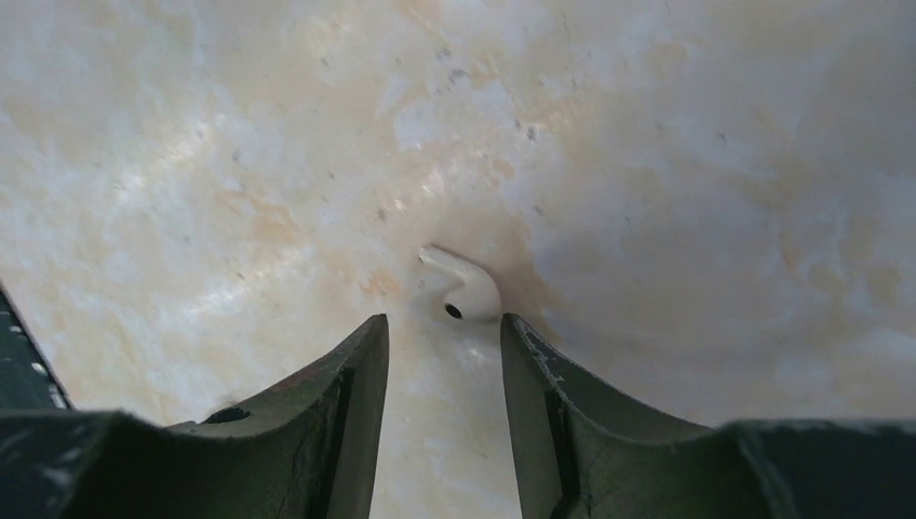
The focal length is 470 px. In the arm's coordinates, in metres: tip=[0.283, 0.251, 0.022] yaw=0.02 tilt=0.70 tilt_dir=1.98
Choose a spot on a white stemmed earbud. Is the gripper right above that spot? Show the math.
White stemmed earbud: at (472, 300)
Where the gripper would land: (454, 317)
Gap right in the picture ≈ 0.006 m
Gap up in the picture ≈ 0.008 m
Picture right, in the arm's axes = (cos(yaw), sin(yaw)) = (cos(0.02), sin(0.02)) = (1.000, 0.020)
Picture up, in the arm's axes = (-sin(yaw), cos(yaw)) = (-0.020, 1.000)
Move = gap right × picture right + gap up × picture up = 0.006 × (1.000, 0.020) + 0.008 × (-0.020, 1.000) = (0.006, 0.008) m
New position = tip + move = (0.283, 0.251) + (0.006, 0.008) = (0.289, 0.259) m
Distance to move = √(0.006² + 0.008²) = 0.010 m
Lined up (within 0.02 m)? 0.010 < 0.02, so yes
